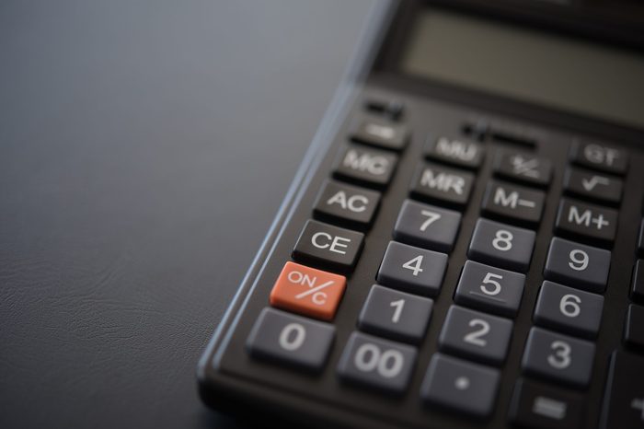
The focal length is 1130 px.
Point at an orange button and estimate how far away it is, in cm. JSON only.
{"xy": [308, 291], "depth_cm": 21.7}
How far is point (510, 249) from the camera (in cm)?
22.9
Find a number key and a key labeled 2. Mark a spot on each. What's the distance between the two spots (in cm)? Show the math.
Number key: pixel (291, 340), depth ≈ 20.8 cm
Key labeled 2: pixel (476, 335), depth ≈ 21.2 cm
Difference in the image plane ≈ 3.5 cm
Depth difference = 21.2 - 20.8 = 0.4 cm
Distance = sqrt(difference in the image plane^2 + depth difference^2) = sqrt(3.5^2 + 0.4^2) = 3.5 cm
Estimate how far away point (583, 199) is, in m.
0.244
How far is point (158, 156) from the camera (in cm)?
26.0
